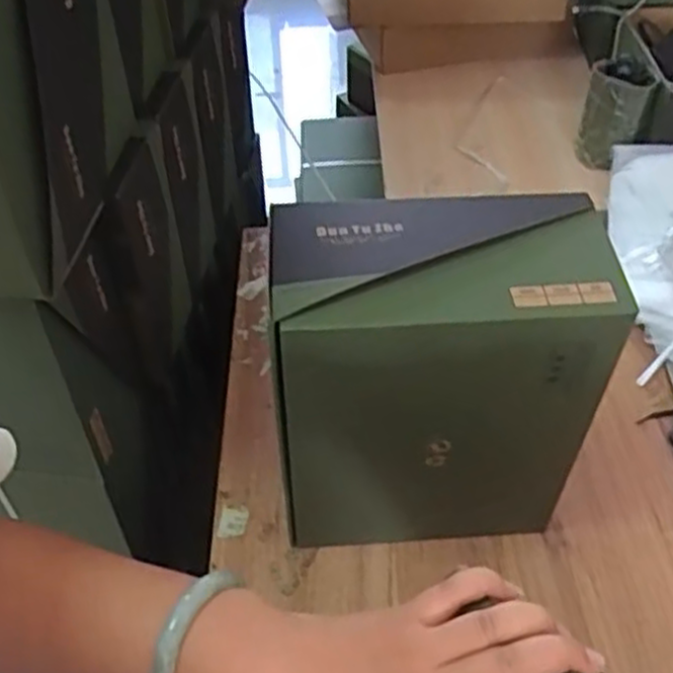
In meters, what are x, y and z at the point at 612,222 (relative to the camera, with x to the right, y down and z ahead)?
(0.371, -0.153, 1.056)

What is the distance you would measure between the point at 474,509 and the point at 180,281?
0.400m

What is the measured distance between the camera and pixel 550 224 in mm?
602

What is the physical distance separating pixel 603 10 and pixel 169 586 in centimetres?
119.2

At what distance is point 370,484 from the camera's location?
2.264ft

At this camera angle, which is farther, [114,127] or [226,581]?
[114,127]

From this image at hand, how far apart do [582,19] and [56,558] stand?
4.077ft

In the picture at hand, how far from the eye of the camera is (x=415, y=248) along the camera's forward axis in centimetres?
57.9

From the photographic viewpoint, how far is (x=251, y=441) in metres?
0.875

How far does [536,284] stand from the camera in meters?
0.558

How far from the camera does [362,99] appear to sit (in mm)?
1764

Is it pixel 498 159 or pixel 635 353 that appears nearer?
pixel 635 353

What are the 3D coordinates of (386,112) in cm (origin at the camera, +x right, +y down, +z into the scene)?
(8.8, -39.9, 140.1)

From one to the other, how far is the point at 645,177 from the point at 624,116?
4.31 inches

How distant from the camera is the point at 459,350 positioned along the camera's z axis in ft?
1.819

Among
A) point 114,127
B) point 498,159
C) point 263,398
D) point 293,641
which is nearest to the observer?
point 293,641

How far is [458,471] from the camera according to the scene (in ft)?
2.231

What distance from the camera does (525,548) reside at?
2.525 feet

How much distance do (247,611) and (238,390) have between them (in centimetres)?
58.5

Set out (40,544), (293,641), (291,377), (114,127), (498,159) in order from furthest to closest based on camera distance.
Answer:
(498,159) → (114,127) → (291,377) → (40,544) → (293,641)

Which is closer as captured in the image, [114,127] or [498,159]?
[114,127]

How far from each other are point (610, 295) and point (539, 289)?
5.1cm

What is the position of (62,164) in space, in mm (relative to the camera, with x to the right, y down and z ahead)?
(-213, -134, 605)
